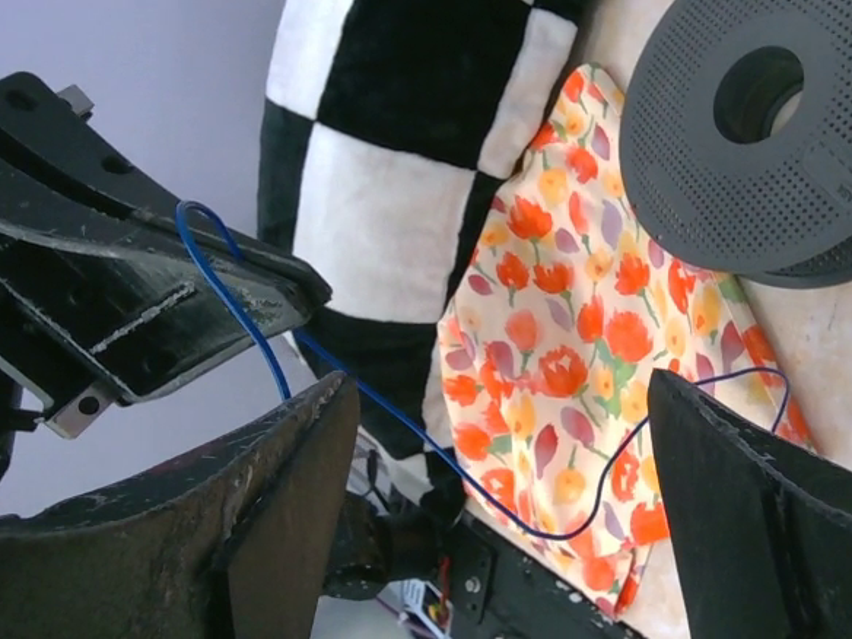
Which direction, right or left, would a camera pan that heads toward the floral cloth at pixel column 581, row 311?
right
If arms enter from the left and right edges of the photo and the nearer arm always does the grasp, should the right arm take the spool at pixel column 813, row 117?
yes
